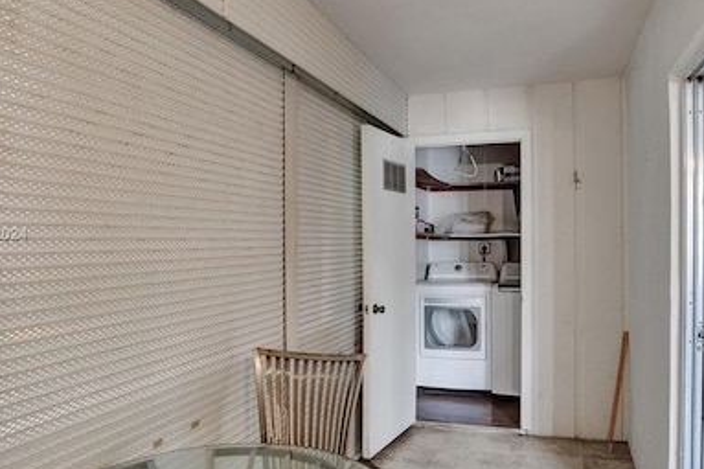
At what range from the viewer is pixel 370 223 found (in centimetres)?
342

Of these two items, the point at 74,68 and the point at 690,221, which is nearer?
the point at 74,68

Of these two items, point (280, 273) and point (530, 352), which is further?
point (530, 352)

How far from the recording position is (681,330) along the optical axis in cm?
226

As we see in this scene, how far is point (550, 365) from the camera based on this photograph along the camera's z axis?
13.1 feet

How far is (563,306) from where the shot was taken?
157 inches

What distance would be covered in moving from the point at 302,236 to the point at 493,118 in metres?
2.03

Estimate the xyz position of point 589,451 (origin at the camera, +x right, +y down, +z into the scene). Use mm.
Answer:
(1611, 1468, 3641)

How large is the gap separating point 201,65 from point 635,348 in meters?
3.02

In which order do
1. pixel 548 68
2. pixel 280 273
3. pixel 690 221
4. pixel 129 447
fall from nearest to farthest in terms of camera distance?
pixel 129 447 → pixel 690 221 → pixel 280 273 → pixel 548 68

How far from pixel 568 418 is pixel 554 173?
5.89 feet

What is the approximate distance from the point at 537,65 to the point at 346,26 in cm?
137

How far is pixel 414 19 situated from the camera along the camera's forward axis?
2.90 meters

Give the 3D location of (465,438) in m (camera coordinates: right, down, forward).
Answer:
(0.83, 1.47, 3.92)

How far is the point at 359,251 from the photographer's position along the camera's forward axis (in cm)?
368

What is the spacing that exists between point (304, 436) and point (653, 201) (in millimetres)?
2007

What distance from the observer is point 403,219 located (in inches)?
157

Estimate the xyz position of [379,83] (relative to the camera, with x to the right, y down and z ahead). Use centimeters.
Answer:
(20, -103, 376)

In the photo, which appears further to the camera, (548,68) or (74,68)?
(548,68)

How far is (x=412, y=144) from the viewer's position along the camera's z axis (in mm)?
4173

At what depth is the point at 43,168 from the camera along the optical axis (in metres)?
1.47

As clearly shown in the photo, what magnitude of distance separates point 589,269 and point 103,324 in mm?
3341

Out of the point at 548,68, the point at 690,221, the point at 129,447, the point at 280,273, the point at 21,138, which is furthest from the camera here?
the point at 548,68
